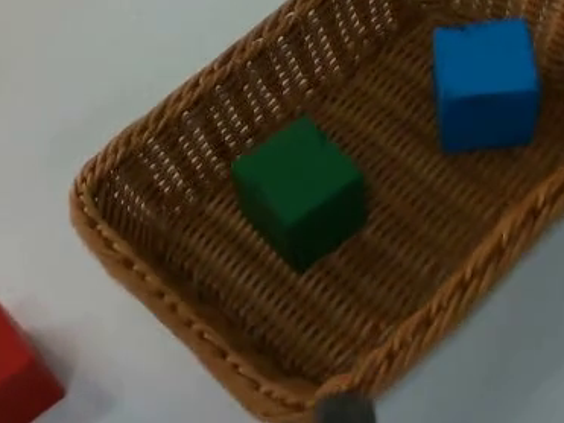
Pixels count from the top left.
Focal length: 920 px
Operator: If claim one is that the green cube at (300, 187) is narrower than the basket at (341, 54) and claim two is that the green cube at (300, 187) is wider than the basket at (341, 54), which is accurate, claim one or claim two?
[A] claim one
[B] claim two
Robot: A
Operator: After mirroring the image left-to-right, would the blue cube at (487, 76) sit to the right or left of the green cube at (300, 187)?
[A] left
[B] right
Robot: A
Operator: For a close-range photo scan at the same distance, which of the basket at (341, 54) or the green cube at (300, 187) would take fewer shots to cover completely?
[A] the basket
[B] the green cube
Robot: B
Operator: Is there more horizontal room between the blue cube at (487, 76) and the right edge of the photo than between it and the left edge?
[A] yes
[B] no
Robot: B
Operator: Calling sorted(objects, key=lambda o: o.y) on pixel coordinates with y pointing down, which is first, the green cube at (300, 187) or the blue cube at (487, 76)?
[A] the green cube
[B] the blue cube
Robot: B
